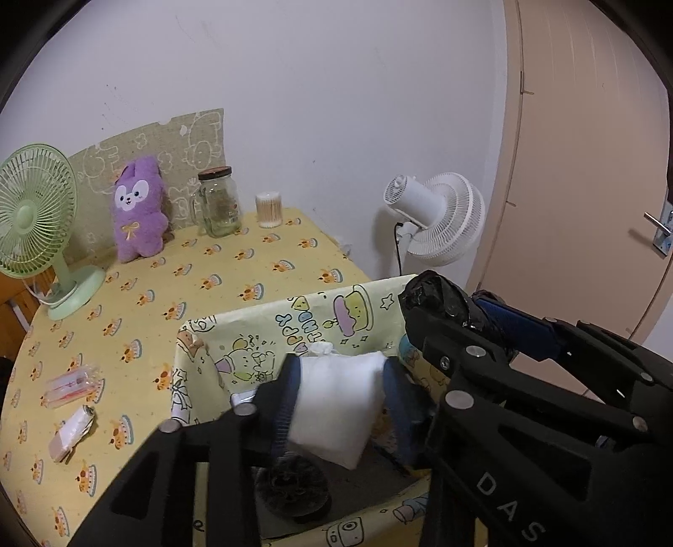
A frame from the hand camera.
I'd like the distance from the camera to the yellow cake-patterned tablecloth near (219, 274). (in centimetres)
That's 38.5 cm.
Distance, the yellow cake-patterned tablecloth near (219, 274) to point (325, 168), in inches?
The distance is about 16.8 in.
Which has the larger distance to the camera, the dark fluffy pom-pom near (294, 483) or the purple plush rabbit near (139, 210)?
The purple plush rabbit is further away.
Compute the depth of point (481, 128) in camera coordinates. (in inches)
It's about 30.2 in away.
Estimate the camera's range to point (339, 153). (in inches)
The camera is 24.7 in from point (339, 153).
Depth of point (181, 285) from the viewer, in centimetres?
Approximately 36.0 cm.
